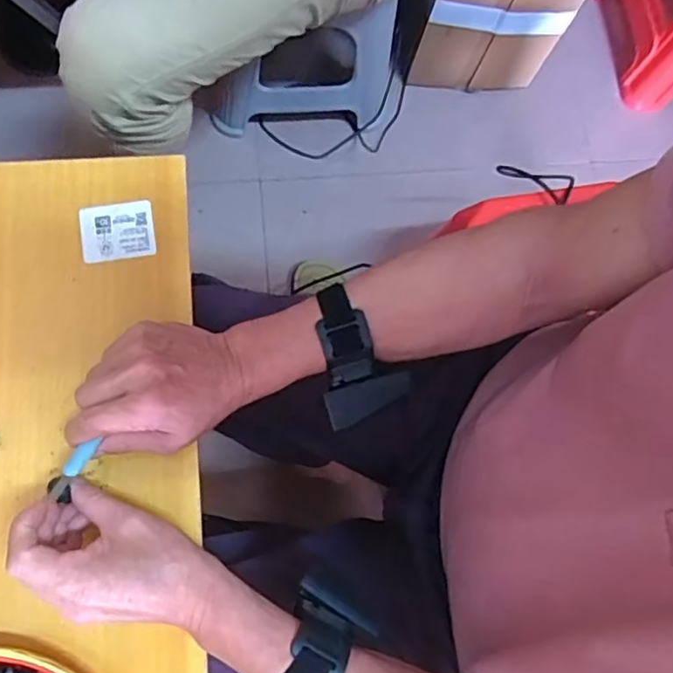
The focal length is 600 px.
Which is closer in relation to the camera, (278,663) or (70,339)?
(278,663)

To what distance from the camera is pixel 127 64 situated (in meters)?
0.55

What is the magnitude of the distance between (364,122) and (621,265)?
2.583 ft

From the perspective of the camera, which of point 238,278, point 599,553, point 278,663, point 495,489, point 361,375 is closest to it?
point 599,553

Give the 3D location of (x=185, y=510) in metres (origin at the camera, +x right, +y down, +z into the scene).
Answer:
(-0.112, 0.128, 0.427)

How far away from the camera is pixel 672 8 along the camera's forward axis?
127.9 centimetres

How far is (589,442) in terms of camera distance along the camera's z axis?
1.096ft

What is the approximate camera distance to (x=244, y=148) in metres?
1.04

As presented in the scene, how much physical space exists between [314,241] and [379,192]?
14.1cm

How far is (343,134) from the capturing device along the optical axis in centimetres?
106.0

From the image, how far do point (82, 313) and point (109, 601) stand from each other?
22.5 centimetres

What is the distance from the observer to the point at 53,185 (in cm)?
48.1

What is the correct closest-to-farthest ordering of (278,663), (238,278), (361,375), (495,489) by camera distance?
(278,663)
(495,489)
(361,375)
(238,278)

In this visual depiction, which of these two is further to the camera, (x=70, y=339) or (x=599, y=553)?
(x=70, y=339)

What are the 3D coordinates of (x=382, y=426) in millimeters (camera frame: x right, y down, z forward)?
(38, 80, 539)

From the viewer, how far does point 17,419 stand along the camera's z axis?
1.404 ft

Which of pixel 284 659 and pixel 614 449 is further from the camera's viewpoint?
pixel 284 659

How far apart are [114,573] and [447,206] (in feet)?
2.86

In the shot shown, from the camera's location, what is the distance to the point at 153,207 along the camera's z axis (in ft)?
1.61

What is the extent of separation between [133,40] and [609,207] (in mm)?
437

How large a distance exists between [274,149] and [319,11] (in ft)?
1.16

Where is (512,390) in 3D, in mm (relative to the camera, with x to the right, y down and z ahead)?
(118, 38, 432)

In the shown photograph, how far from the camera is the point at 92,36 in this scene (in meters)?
0.54
